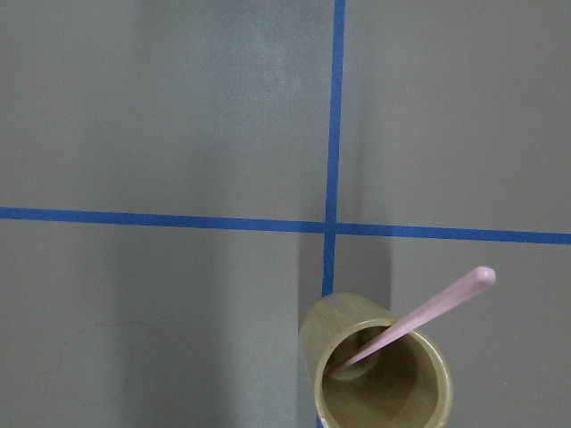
Prompt: Distance of the pink chopstick @ (419,322) from the lens (inches)? No need to be exact.
Response: about 8 inches

Prompt: Determine the distance from the pink chopstick @ (419,322) to the tan bamboo cup @ (379,375). In inches, please. No need to be exact.
Response: about 5 inches

Prompt: What distance separates point (177,286) from point (399,80) (inches)? No need to be exact.
Response: about 11 inches

Prompt: Estimate the real-world distance between point (309,46) and point (4,133). In inches, please. No need to be exact.
Response: about 11 inches

Prompt: Give the depth of point (283,372) relative to the camera. In inches, please. No need to be exact.
Response: about 14 inches

Prompt: So which is further, point (309,46) or the tan bamboo cup @ (379,375)?
Response: point (309,46)

